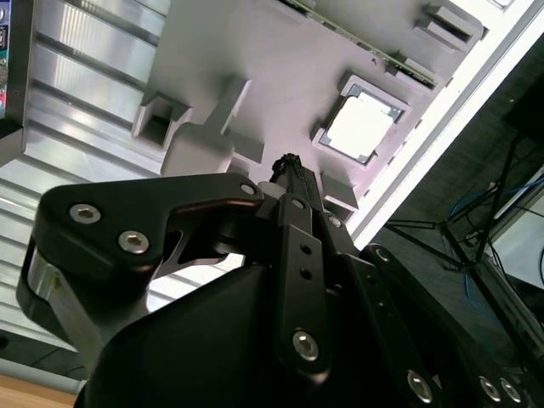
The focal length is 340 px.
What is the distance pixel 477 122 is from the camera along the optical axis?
44.14 inches

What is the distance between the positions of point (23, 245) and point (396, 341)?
43.8cm

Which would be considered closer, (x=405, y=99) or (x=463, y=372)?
(x=463, y=372)

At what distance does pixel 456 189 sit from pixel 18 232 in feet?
4.35

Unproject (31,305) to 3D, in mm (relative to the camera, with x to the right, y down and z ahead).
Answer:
(-61, 26, 84)

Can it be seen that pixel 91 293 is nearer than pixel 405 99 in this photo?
Yes

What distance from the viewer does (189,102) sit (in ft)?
0.94

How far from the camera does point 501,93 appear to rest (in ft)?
3.50

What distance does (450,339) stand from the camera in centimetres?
9.1

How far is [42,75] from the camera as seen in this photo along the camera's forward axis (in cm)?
28.3

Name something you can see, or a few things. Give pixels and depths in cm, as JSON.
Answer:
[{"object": "holder", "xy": [256, 51], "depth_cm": 26.2}, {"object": "cpu", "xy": [361, 127], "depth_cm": 27.4}]

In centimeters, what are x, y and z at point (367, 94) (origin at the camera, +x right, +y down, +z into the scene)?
(7.6, -8.4, 26.3)

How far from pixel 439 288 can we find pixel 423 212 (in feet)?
1.43

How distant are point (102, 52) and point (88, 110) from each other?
2.16 inches

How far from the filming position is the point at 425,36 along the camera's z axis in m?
0.25

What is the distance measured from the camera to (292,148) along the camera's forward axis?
30.3 cm

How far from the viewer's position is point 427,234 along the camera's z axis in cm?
128.8

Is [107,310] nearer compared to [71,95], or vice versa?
[107,310]
